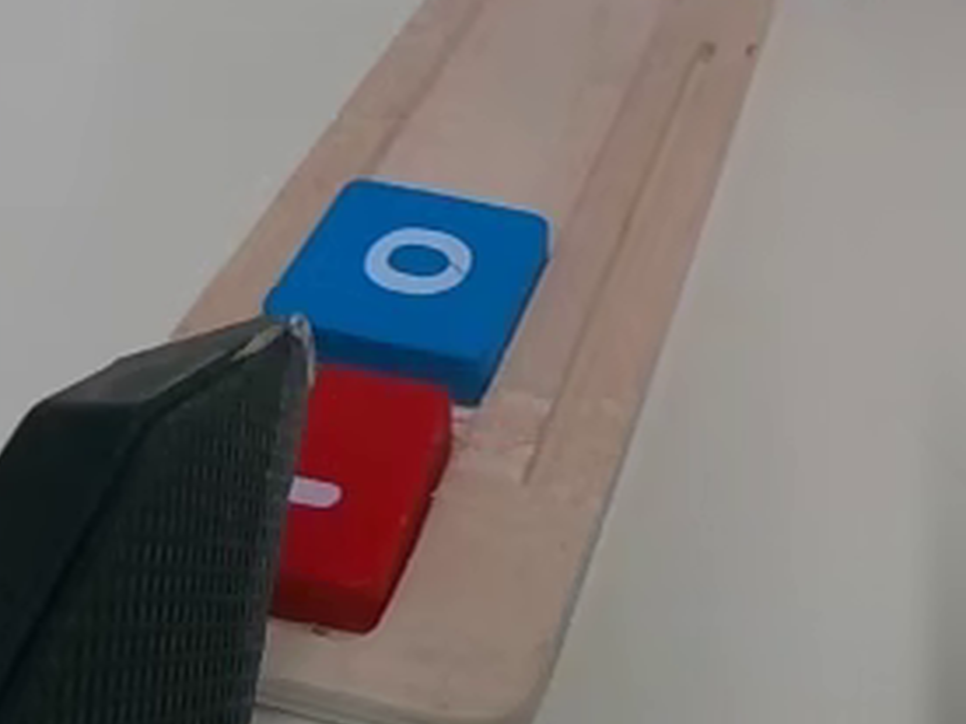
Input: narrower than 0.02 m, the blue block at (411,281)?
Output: Nope
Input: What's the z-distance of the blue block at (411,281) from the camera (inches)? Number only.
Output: 7.2
